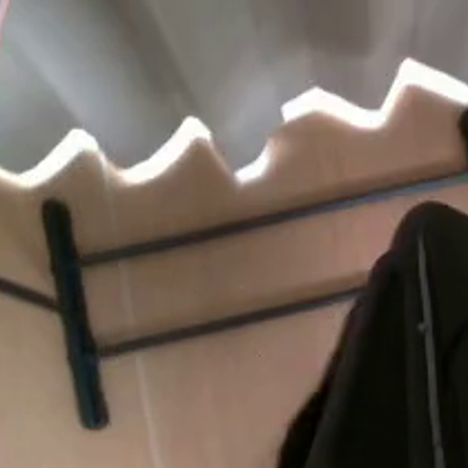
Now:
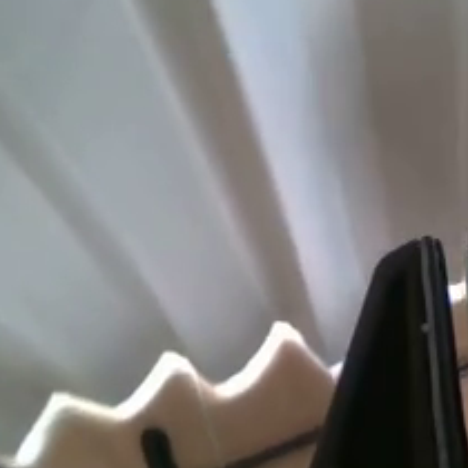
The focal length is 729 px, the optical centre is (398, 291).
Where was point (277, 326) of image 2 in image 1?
[188, 121]
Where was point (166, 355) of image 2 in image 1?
[73, 132]
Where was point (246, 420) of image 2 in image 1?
[148, 206]
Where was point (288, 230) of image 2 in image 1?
[171, 31]
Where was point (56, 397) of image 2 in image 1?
out of view
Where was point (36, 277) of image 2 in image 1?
out of view
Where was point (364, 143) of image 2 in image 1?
out of view
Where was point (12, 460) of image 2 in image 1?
out of view
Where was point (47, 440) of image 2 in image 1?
out of view
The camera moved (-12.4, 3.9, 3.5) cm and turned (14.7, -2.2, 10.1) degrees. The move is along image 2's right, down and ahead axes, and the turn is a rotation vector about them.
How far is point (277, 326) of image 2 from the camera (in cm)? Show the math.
Match in image 1: (188, 121)
Lens distortion: small
With the camera's turn undone = (188, 121) rotated by (-14.7, 2.2, -10.1) degrees = (212, 346)
Shift in x = 212 − 277 = -65 px
Pixels from centre = 212 − 398 = -186 px
Depth = (focal length × move right − pixels from centre × move ahead) ÷ shift = (729 × (-12.4) − (-186) × 3.5) ÷ (-65) = (-9039.6 − (-651)) ÷ (-65) = -8388.6 ÷ (-65) = 129.1 cm
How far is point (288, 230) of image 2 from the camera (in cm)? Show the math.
Match in image 1: (171, 31)
Lens distortion: small
With the camera's turn undone = (171, 31) rotated by (-14.7, 2.2, -10.1) degrees = (188, 267)
Shift in x = 188 − 288 = -100 px
Pixels from centre = 188 − 398 = -210 px
Depth = (focal length × move right − pixels from centre × move ahead) ÷ shift = (729 × (-12.4) − (-210) × 3.5) ÷ (-100) = (-9039.6 − (-735)) ÷ (-100) = -8304.6 ÷ (-100) = 83.0 cm
